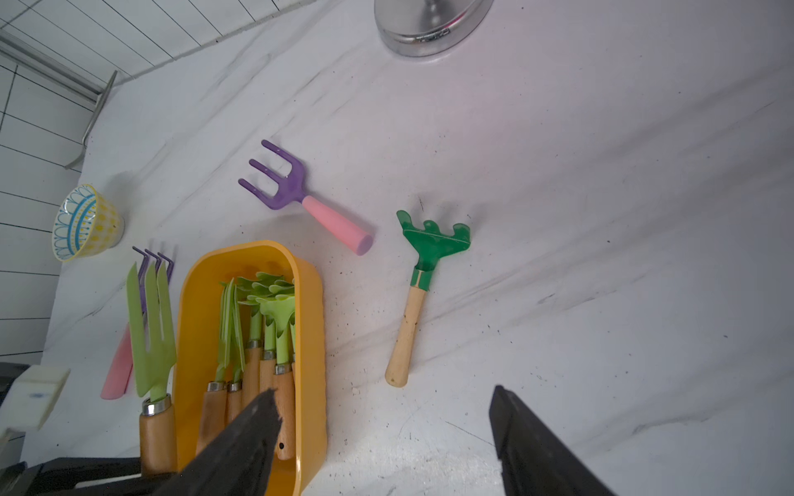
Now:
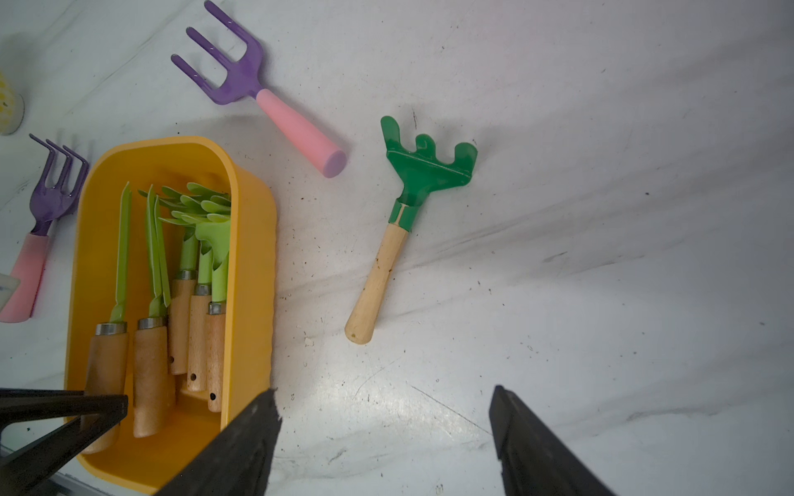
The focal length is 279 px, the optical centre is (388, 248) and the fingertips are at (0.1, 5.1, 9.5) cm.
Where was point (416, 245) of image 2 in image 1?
[434, 301]
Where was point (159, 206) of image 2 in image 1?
[237, 293]
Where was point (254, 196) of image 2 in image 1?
[307, 276]
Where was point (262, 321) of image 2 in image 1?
[318, 376]
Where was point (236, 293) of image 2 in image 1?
[302, 352]
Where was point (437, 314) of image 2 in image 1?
[459, 356]
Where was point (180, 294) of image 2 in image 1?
[251, 360]
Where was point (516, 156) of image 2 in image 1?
[502, 223]
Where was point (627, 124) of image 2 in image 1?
[582, 191]
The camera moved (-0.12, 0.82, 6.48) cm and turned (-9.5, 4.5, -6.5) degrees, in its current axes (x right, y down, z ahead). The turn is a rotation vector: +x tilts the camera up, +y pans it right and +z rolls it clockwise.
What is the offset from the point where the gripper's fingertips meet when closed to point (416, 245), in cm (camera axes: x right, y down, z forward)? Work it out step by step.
Same point in image 1: (434, 301)
Lens distortion: small, but non-square pixels can throw off triangulation
Depth by eye ≈ 22.4 cm
Right of the camera = (x - centre x) · depth / focal length = (416 - 388) · 22.4 / 279 = 2.2 cm
Down from the camera = (y - centre y) · depth / focal length = (245 - 248) · 22.4 / 279 = -0.2 cm
Offset = (right, down, depth) - fingertips = (2.2, -0.2, 22.4) - (0.1, 5.1, 9.5) = (2.1, -5.3, 12.9) cm
Between the fingers? no
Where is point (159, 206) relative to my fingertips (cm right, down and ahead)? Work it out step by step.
Same point in image 1: (237, 293)
Lens distortion: small
With the camera's turn undone = (237, 293) rotated by (9.5, -4.5, 6.5) degrees = (207, 228)
Shift in x = 207 - 159 = 48 px
Pixels from centre = 207 - 388 = -181 px
Depth = (focal length · move right - pixels from centre · move ahead) / shift = (279 · (-0.12) - (-181) · 6.48) / 48 = (-33.48 - (-1172.88)) / 48 = 1139.4 / 48 = 23.7 cm
Right of the camera ≈ -19.5 cm
Down from the camera ≈ -3.3 cm
Offset = (right, down, depth) - fingertips = (-19.5, -3.3, 23.7) - (0.1, 5.1, 9.5) = (-19.6, -8.4, 14.2) cm
Between the fingers? no
